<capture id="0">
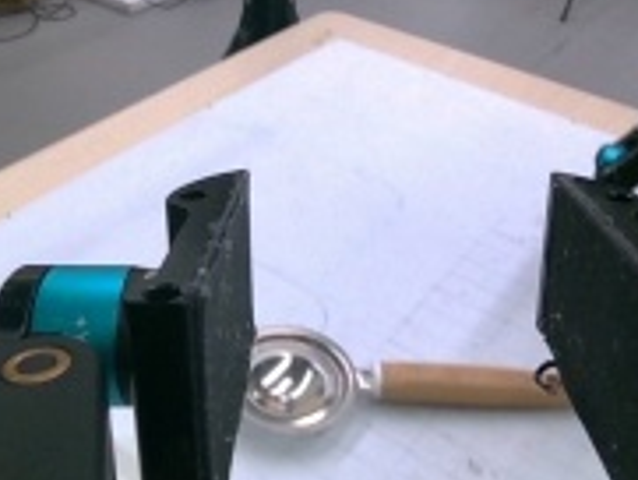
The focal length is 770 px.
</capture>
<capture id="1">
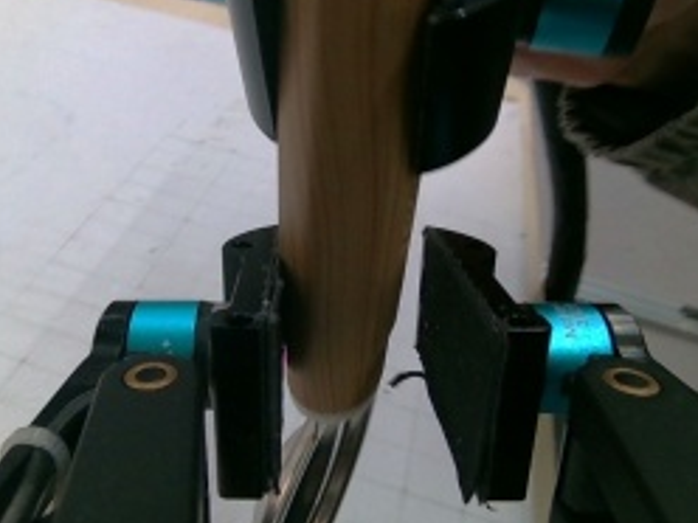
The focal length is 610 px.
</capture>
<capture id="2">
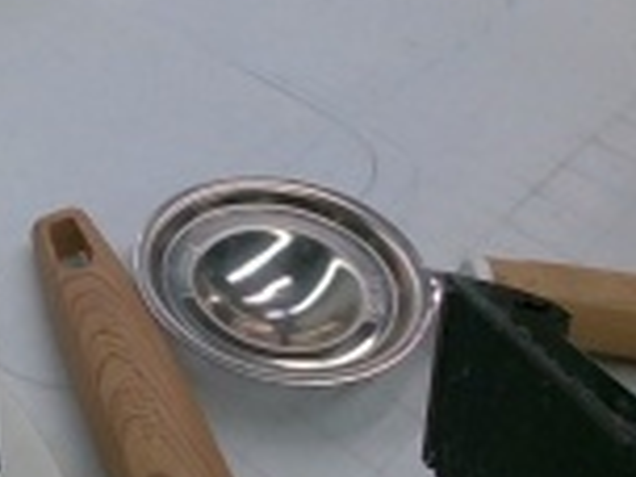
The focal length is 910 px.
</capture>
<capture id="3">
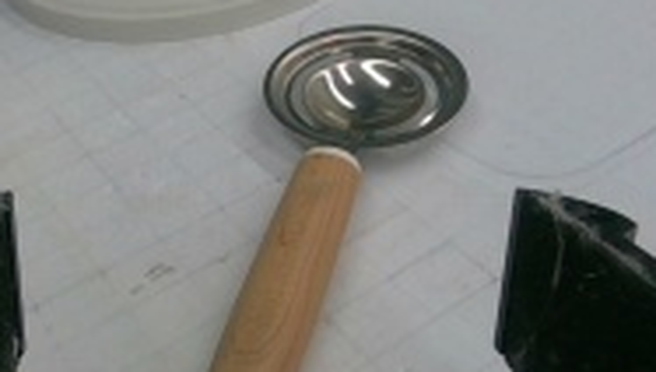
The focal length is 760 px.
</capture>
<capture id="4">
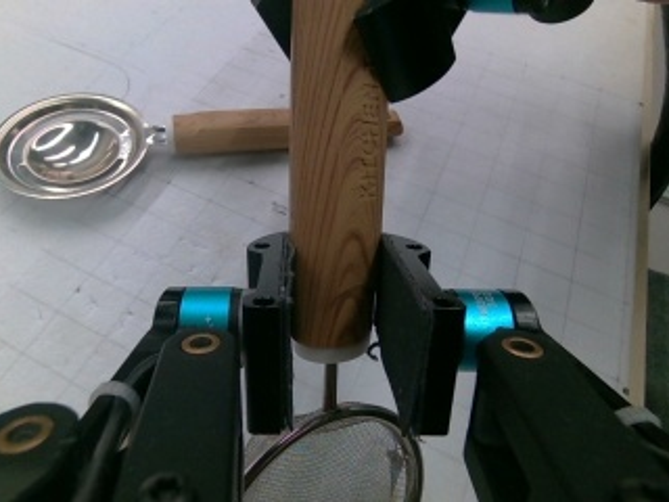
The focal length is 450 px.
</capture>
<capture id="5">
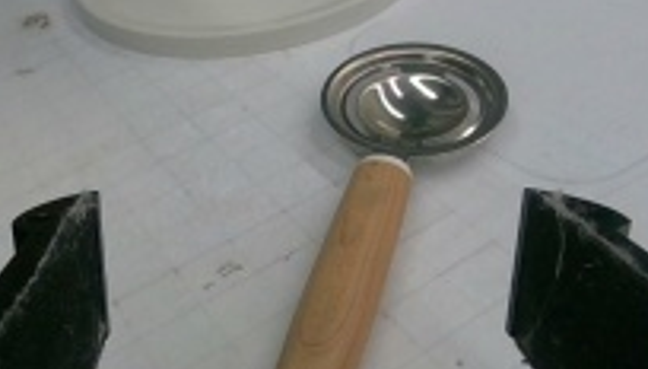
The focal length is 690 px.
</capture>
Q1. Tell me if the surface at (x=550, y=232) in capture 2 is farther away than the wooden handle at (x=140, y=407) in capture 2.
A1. yes

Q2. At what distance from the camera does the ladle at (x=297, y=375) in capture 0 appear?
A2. about 0.409 meters

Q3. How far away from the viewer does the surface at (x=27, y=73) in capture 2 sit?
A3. about 0.298 meters

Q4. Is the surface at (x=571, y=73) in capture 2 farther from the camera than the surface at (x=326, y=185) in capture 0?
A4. no

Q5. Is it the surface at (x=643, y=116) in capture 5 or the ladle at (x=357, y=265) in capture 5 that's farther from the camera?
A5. the surface at (x=643, y=116) in capture 5

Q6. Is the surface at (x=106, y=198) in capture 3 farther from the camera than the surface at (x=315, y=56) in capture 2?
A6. no

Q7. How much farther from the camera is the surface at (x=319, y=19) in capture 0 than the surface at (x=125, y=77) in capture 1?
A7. 0.393 meters

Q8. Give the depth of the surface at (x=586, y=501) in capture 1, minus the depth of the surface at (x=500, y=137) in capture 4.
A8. -0.192 meters

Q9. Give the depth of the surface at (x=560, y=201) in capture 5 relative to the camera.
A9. about 0.099 meters

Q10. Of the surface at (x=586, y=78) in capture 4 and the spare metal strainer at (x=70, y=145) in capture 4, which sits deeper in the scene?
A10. the surface at (x=586, y=78) in capture 4

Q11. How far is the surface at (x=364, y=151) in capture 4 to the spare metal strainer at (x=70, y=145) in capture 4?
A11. about 0.180 meters

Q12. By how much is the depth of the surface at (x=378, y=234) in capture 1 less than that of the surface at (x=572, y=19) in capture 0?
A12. 2.404 meters

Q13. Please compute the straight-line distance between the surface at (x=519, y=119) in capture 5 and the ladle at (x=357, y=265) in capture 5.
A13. about 0.114 meters

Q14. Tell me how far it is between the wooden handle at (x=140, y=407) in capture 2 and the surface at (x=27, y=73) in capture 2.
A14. about 0.162 meters

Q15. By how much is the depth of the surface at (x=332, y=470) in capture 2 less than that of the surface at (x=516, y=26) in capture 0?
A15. 2.214 meters

